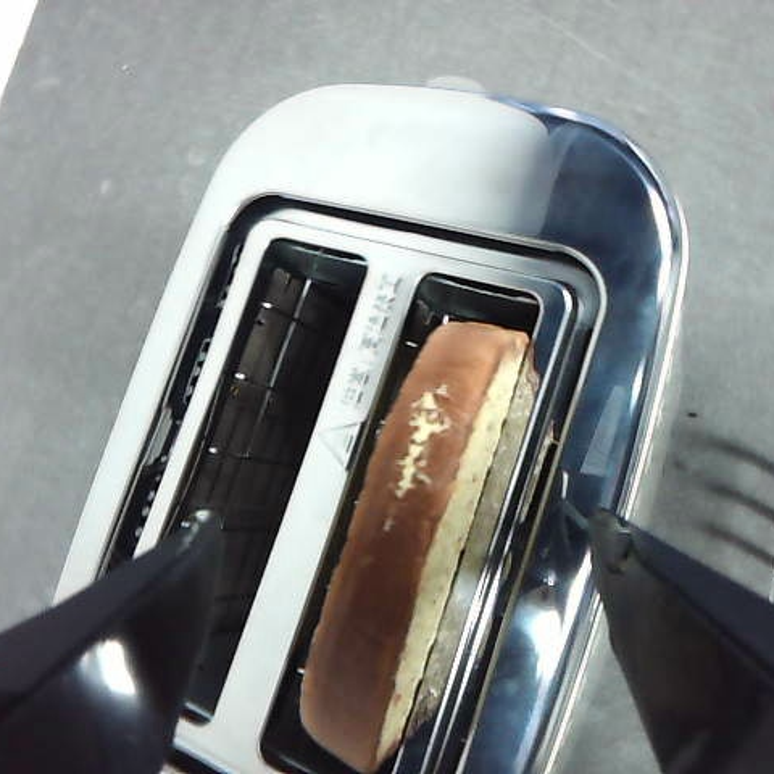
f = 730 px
What tool-frame translation puts the tip on the dark brown crust located at (420, 540)?
3 mm to the right, 7 mm down and 10 mm forward in the hand's frame.
